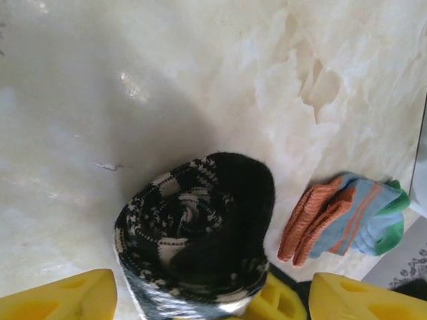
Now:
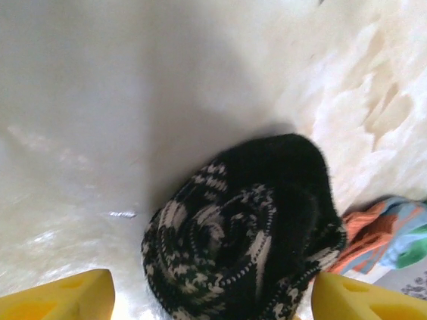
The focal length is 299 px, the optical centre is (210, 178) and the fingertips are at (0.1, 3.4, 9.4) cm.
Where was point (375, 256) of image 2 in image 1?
[348, 237]
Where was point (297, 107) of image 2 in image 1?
[237, 75]
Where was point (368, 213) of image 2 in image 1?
[327, 185]
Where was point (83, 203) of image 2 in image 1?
[73, 152]
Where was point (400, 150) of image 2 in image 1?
[342, 124]
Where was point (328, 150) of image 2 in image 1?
[275, 120]
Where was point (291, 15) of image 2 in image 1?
out of view
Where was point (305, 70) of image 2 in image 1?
[237, 44]
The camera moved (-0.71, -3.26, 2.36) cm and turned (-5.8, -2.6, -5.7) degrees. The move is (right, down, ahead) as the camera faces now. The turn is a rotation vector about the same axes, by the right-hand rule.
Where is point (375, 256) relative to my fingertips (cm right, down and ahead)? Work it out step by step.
Match in image 1: (348, 237)
Lens distortion: small
With the camera's turn undone = (348, 237) rotated by (5.8, 2.6, 5.7) degrees = (357, 221)
Shift in y = 221 - 256 = -35 px
Pixels from centre = 221 - 178 = 43 px
Depth = (focal length * move down - pixels from centre * move ahead) / shift = (299 * (-3.26) - 43 * 2.36) / (-35) = (-974.74 - 101.48) / (-35) = -1076.22 / (-35) = 30.7 cm
Right of the camera: about 17.1 cm
Down from the camera: about 8.1 cm
Offset = (right, down, depth) - fingertips = (17.1, 8.1, 30.7) - (0.1, 3.4, 9.4) = (17.0, 4.7, 21.3) cm
Between the fingers? no
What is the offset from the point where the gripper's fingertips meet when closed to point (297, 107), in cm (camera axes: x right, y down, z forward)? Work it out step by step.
Match in image 1: (237, 75)
Lens distortion: small
With the camera's turn undone = (237, 75) rotated by (5.8, 2.6, 5.7) degrees = (264, 43)
Shift in y = 43 - 107 = -64 px
Pixels from centre = 43 - 178 = -135 px
Depth = (focal length * move down - pixels from centre * move ahead) / shift = (299 * (-3.26) - (-135) * 2.36) / (-64) = (-974.74 - (-318.6)) / (-64) = -656.14 / (-64) = 10.3 cm
Right of the camera = (x - centre x) * depth / focal length = (297 - 210) * 10.3 / 299 = 3.0 cm
Down from the camera = (y - centre y) * depth / focal length = (107 - 178) * 10.3 / 299 = -2.4 cm
Offset = (right, down, depth) - fingertips = (3.0, -2.4, 10.3) - (0.1, 3.4, 9.4) = (2.9, -5.8, 0.9) cm
Between the fingers? no
